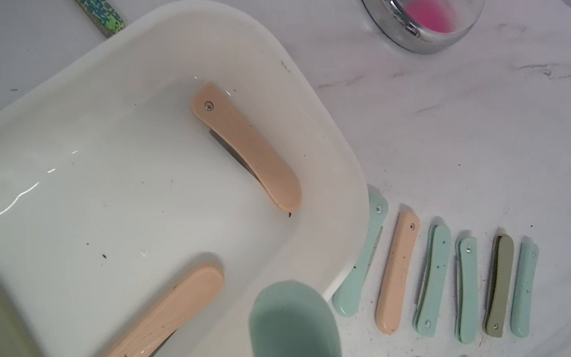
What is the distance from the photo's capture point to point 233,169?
0.782 feet

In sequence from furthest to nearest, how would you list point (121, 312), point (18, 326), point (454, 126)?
point (454, 126) > point (121, 312) > point (18, 326)

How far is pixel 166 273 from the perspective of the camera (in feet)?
0.706

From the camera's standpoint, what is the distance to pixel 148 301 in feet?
0.688

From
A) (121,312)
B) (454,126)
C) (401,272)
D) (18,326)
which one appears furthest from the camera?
(454,126)

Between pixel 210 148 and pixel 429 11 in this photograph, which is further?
pixel 429 11

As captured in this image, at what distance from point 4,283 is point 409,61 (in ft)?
1.096

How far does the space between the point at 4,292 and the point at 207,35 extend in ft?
0.578

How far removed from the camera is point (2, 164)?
0.590 feet

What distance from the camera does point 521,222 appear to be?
0.390 metres

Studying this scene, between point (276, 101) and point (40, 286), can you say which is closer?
point (40, 286)

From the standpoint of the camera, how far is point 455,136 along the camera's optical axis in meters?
0.345

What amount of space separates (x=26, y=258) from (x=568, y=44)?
0.595 metres

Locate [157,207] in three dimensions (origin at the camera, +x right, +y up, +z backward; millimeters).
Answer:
(-80, -18, -215)

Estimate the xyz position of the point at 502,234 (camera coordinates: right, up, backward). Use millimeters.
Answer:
(237, -58, -373)

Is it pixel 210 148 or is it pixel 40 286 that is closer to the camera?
pixel 40 286

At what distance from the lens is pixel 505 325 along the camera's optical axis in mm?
371

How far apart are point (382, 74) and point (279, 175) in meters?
0.136

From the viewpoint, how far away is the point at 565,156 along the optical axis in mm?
433

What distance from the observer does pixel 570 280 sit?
43.1cm

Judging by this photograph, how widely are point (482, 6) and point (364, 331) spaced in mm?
302

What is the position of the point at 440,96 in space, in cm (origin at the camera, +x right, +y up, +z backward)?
(15.0, 7.3, -33.8)

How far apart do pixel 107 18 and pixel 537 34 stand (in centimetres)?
45.6
